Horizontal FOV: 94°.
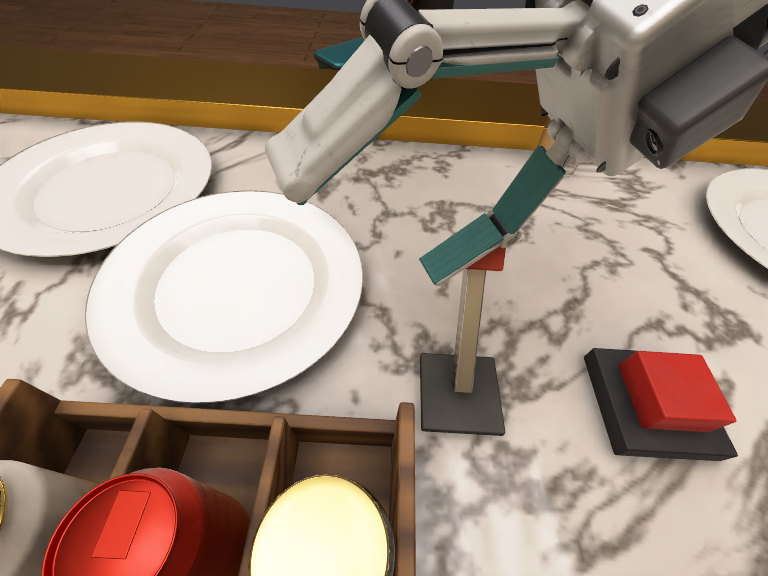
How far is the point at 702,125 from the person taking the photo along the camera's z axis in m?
0.137

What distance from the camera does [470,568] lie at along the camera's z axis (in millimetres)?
250

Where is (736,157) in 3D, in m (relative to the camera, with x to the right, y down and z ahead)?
(0.547, -0.203, 0.560)

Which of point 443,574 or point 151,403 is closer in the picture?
point 443,574

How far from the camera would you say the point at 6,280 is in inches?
14.69

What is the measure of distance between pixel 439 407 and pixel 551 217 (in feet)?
1.011

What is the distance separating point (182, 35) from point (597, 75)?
12.988 ft

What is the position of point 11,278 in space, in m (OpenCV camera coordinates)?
(-0.387, -0.010, 0.375)

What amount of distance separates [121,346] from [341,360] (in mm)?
190

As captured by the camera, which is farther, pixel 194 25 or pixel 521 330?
pixel 194 25

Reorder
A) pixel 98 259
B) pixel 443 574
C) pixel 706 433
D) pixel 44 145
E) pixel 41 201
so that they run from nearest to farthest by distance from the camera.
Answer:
pixel 443 574, pixel 706 433, pixel 98 259, pixel 41 201, pixel 44 145

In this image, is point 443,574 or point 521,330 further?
point 521,330

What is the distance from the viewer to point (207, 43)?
116.52 inches

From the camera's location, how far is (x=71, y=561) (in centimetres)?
14.5

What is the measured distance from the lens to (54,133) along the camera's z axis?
53.1 cm

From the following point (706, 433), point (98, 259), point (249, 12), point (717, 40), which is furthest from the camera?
point (249, 12)

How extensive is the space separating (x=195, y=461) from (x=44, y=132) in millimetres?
569

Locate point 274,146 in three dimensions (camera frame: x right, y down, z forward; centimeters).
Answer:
(-4.0, -5.2, 13.1)

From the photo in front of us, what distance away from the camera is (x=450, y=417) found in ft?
0.995

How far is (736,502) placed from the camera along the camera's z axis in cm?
28.3

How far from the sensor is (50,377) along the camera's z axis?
315mm

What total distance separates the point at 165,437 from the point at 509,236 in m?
0.276

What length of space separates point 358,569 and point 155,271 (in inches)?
13.70
